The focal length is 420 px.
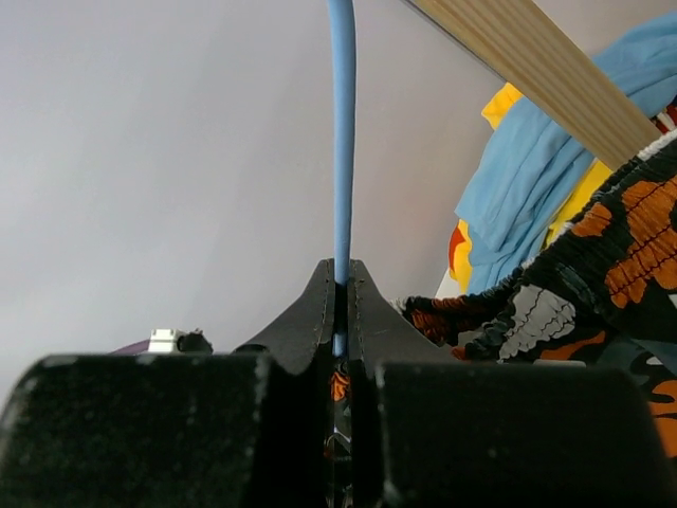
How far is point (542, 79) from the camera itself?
0.309m

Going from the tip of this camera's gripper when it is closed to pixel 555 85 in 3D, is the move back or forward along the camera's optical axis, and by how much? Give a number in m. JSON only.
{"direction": "forward", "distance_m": 0.164}

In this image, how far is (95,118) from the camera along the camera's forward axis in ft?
2.087

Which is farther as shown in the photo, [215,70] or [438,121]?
[438,121]

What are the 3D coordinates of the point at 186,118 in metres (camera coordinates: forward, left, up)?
(0.690, 0.255, 0.249)

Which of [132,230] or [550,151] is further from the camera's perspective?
[132,230]

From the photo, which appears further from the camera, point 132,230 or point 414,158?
point 414,158

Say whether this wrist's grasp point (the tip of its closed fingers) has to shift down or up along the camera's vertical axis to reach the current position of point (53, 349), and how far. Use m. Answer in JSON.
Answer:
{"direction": "down", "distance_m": 0.110}

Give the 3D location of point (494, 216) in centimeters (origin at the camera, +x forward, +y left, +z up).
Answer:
(54.8, -20.5, 6.7)

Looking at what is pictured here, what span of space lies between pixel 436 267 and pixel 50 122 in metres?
0.734

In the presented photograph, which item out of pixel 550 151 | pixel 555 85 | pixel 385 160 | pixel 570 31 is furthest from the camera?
pixel 385 160

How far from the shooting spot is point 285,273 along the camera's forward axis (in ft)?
2.550

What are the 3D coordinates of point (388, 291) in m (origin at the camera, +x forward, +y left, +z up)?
(0.863, -0.101, -0.051)

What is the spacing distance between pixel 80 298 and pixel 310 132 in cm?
47.7

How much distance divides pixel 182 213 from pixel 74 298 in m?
0.211

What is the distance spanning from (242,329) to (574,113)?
0.343 m

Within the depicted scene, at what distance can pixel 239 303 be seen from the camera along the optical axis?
75.0cm

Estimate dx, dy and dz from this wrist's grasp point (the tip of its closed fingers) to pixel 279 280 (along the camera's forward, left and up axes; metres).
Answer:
(0.625, 0.110, -0.009)

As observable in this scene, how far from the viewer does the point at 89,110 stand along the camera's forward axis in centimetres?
63.2

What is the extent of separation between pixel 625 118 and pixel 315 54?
57.2 centimetres

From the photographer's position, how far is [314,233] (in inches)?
31.18

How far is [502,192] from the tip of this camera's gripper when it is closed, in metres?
0.449

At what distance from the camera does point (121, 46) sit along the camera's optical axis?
2.102ft

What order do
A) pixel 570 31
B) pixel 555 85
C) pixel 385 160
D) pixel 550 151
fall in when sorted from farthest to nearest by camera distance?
1. pixel 385 160
2. pixel 570 31
3. pixel 550 151
4. pixel 555 85

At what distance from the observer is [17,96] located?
0.591 m

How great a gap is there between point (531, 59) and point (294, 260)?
55.2 centimetres

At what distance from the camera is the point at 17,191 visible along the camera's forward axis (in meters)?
0.603
